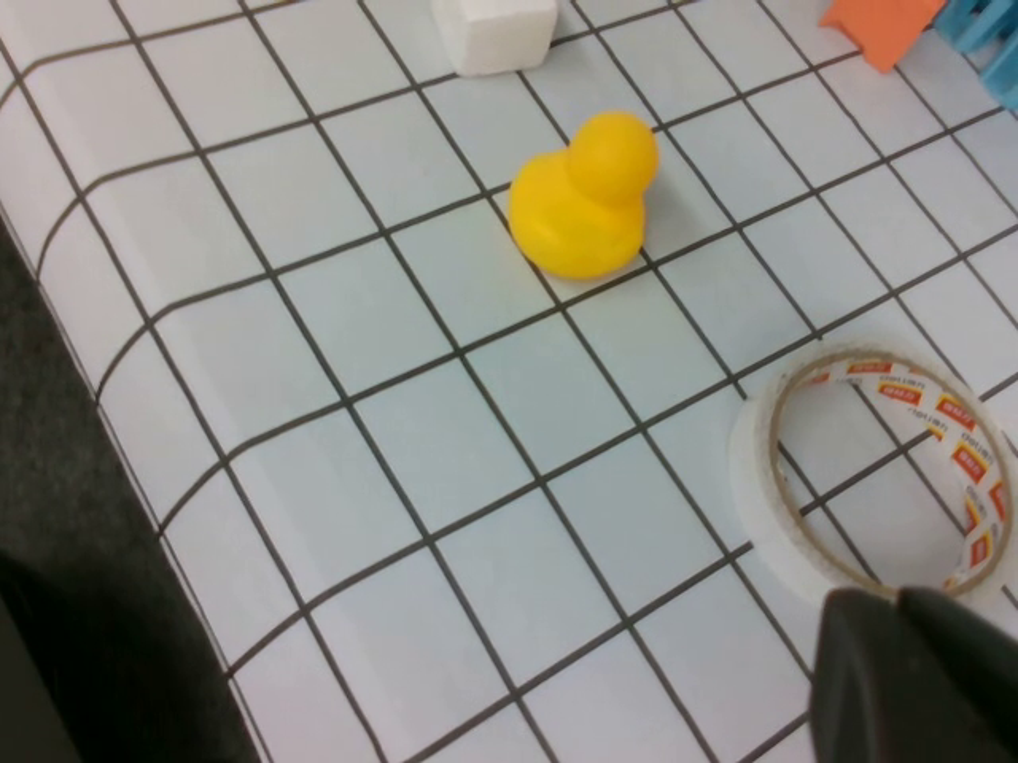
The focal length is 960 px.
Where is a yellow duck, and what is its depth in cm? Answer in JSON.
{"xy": [578, 213], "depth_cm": 31.0}
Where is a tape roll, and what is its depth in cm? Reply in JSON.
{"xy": [888, 372], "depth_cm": 33.0}
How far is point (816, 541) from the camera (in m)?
0.292
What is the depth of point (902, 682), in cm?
8.9
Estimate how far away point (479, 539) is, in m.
0.282
